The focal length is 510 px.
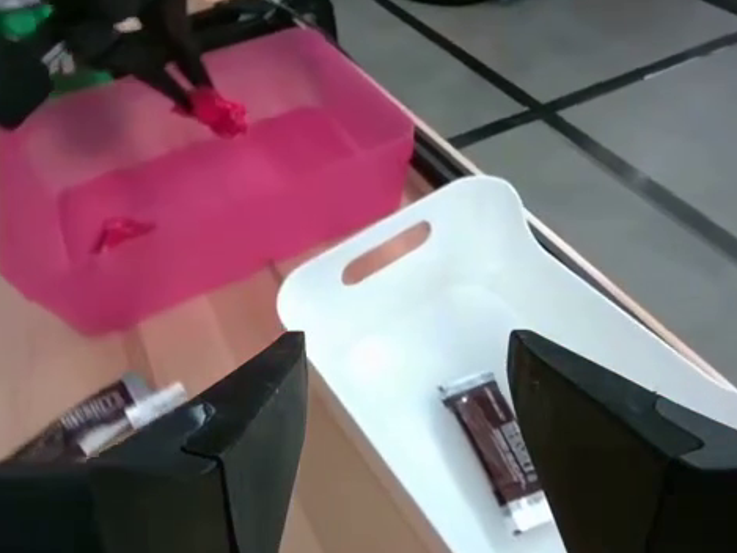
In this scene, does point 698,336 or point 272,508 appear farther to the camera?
point 698,336

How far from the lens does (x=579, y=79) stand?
1995 mm

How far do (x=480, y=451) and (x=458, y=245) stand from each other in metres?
0.111

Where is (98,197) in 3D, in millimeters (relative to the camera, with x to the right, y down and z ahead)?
(-214, -63, 403)

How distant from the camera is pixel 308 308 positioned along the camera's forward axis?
246 mm

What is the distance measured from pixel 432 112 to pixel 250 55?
1583mm

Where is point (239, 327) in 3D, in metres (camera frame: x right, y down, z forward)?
(-0.079, 0.031, 0.314)

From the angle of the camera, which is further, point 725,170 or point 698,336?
point 725,170

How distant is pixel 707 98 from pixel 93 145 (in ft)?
7.088

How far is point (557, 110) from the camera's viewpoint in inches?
73.44

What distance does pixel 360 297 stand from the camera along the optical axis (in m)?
0.272

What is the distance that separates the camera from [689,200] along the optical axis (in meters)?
1.539

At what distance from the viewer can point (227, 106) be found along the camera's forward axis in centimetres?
31.3

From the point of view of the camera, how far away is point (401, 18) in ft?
7.975

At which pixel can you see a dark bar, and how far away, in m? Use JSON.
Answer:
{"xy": [497, 440], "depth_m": 0.246}

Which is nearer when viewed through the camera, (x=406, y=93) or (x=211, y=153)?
(x=211, y=153)

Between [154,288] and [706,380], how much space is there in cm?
28.9

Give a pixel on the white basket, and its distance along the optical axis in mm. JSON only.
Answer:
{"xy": [564, 314], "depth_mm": 267}

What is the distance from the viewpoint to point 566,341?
0.901ft
